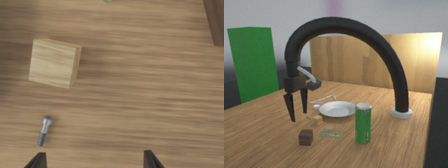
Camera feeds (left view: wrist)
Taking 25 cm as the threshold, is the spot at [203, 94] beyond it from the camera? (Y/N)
N
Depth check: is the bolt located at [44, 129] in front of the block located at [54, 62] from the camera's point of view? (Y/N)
N
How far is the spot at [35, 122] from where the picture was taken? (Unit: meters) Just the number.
0.184
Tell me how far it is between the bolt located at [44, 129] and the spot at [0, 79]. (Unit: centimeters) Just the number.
5.5
